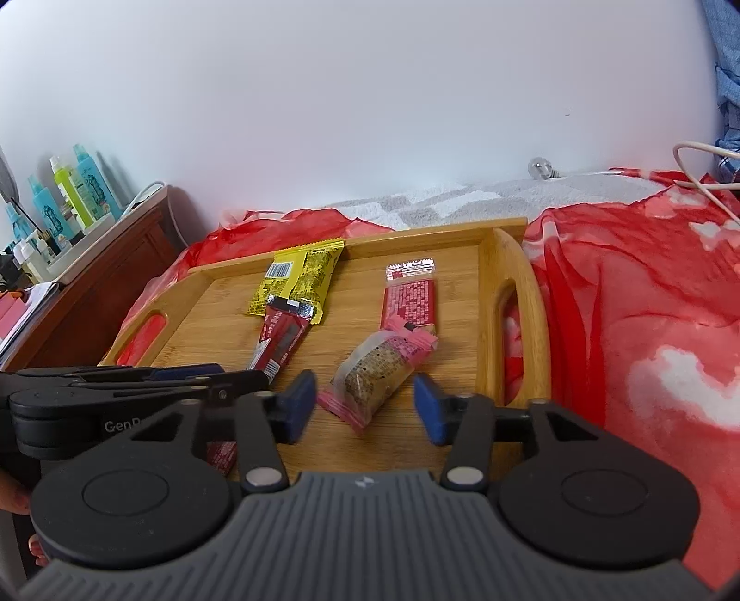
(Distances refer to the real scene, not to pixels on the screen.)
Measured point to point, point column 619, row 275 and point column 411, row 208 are 10.3 inches apart.
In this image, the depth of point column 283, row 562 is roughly 1.4 inches.
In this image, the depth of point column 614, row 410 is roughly 5.3 inches.
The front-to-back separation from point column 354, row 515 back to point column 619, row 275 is 6.0 inches.
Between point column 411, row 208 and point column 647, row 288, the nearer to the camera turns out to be point column 647, row 288.
